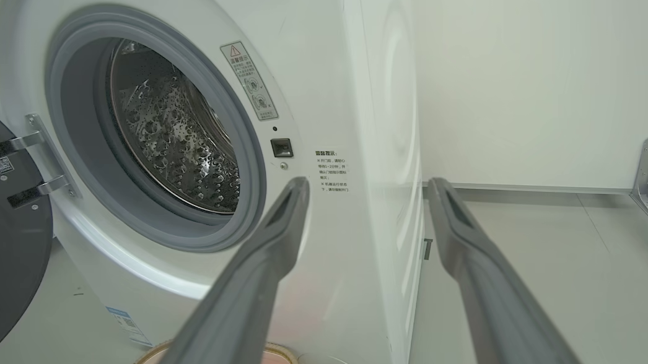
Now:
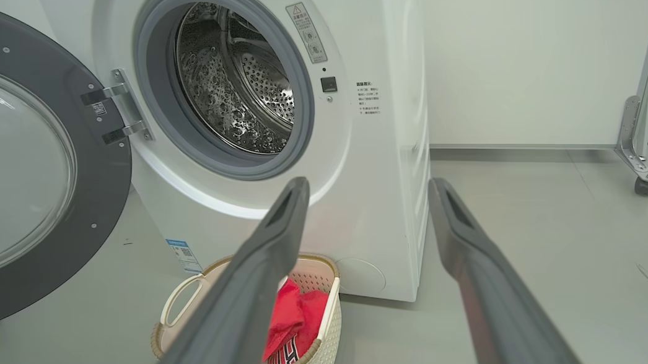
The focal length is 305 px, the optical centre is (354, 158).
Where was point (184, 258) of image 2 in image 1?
[128, 328]
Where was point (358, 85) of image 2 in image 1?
[318, 154]
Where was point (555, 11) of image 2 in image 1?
[564, 42]
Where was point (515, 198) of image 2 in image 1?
[519, 252]
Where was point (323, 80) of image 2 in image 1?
[274, 141]
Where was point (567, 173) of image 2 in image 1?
[577, 220]
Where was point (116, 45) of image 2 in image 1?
[27, 86]
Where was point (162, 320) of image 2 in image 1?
out of view
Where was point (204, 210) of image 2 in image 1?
[142, 282]
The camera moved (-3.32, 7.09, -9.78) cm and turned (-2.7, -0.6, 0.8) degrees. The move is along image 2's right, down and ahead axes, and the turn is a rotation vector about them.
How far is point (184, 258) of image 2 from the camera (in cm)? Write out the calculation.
In image 1: (128, 328)
Lens distortion: too large to triangulate
Depth by eye ≈ 65.3 cm
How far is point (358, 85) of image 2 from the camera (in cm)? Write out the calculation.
In image 1: (318, 154)
Lens distortion: small
Without the rotation = (318, 154) rotated by (2.7, 0.6, -0.8) degrees = (321, 140)
Parallax in y = 140 - 85 = 55 px
Pixels from centre = 140 - 158 = -18 px
Depth = (focal length · move down - pixels from centre · move ahead) / parallax = (305 · 7.09 - (-18) · (-9.78)) / 55 = (2162.45 - 176.04) / 55 = 1986.41 / 55 = 36.1 cm
